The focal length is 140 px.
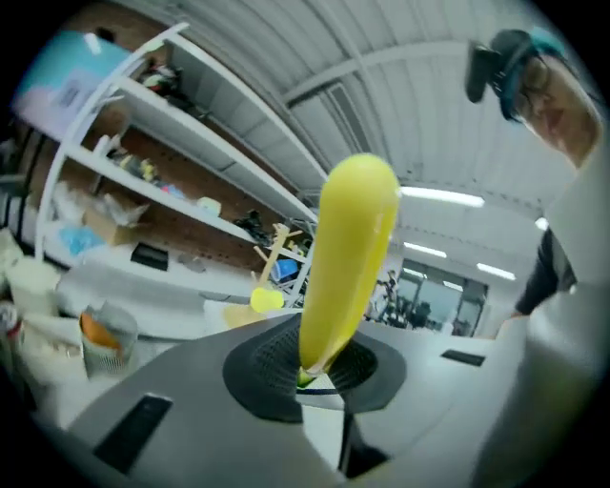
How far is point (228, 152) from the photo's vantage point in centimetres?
72.1

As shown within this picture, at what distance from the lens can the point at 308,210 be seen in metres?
1.34

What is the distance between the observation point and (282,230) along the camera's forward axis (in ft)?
1.49

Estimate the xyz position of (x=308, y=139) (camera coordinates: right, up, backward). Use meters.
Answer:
(0.005, 1.420, -1.751)

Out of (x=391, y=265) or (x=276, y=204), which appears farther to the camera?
(x=391, y=265)

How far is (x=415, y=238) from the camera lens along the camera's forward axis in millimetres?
3851

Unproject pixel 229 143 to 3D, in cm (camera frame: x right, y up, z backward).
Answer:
(-80.9, 101.1, -119.9)

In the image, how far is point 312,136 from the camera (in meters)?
1.76

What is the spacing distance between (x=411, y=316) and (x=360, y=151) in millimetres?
5616

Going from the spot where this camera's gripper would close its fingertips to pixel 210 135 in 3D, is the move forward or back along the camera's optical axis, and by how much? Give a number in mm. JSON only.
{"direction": "forward", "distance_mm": 500}

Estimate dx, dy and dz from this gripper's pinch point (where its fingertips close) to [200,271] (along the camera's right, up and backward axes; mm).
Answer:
(-788, -162, -783)

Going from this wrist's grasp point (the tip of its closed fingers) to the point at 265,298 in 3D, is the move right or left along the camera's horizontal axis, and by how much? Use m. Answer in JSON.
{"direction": "left", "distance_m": 0.128}

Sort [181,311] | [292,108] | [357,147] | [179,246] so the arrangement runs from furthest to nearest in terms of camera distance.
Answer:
[357,147]
[292,108]
[179,246]
[181,311]

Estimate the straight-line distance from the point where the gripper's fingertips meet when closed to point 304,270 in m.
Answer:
1.42

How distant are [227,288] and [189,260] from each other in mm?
356

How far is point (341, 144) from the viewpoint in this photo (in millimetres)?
1705

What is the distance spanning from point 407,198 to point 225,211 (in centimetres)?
323.7

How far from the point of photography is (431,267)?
4.55 meters

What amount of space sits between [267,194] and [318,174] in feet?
1.92

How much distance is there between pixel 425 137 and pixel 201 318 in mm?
3167

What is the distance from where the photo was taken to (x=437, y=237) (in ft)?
10.43

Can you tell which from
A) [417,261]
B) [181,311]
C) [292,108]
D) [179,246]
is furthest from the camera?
[417,261]

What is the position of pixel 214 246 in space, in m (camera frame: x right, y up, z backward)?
(-1.005, -0.051, -1.395)

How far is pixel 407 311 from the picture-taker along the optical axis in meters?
4.39

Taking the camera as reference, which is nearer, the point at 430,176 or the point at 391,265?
the point at 430,176

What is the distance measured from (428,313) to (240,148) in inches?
265.24

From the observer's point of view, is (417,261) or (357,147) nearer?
(357,147)
